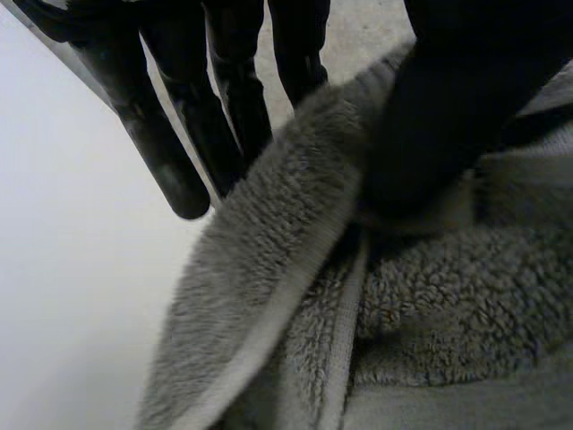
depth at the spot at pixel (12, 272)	41.3 cm
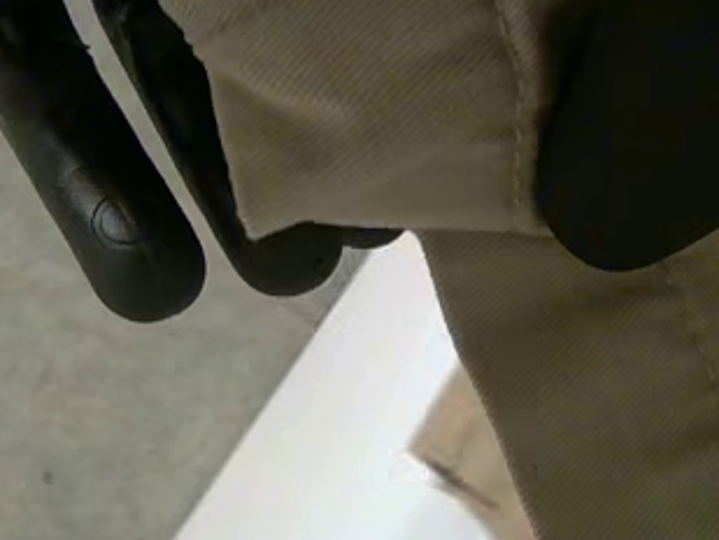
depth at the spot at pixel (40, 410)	63.3 cm
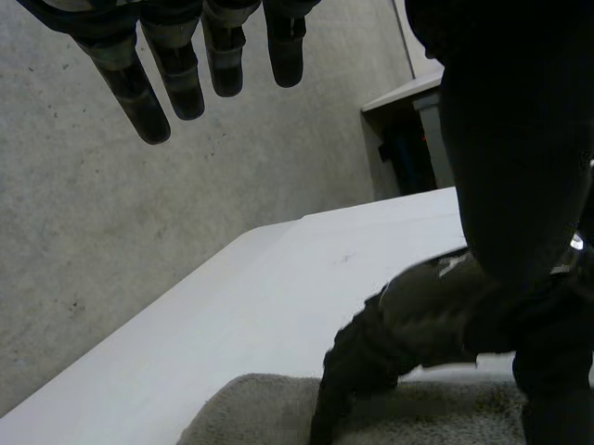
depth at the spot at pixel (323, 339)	37.8 cm
